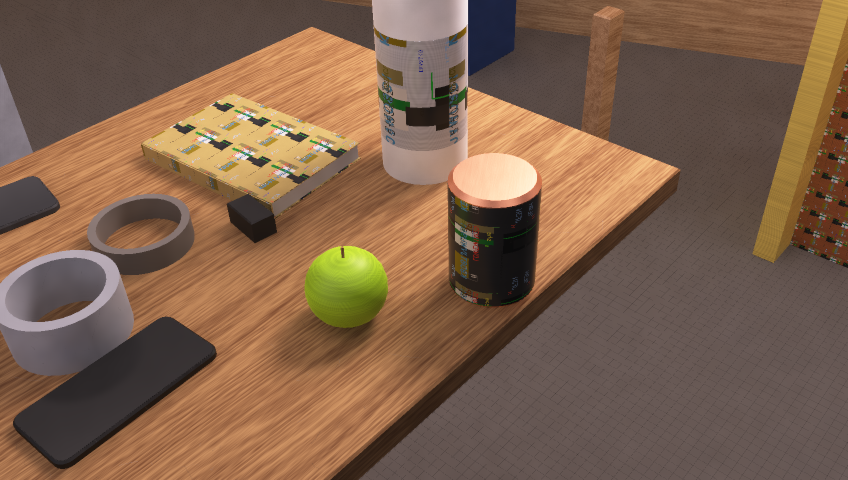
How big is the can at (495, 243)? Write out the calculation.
Actual size: about 12.6 cm
Endpoints: (495, 153), (495, 307)
Size in the image = 307 - 153 = 154 px
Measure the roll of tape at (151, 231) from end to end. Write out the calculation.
Actual size: about 8.8 cm
Endpoints: (91, 247), (191, 222)
Size in the image = sqrt((191 - 91)^2 + (247 - 222)^2) = 103 px
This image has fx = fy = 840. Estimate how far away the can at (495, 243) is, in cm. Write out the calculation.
Distance = focal length * actual size / size in the image = 840 * 12.6 / 154 = 68.7 cm
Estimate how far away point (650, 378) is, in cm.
183.0
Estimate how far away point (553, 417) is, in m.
1.75
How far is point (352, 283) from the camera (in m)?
0.65
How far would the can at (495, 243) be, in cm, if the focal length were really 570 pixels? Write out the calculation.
Distance = focal length * actual size / size in the image = 570 * 12.6 / 154 = 46.6 cm
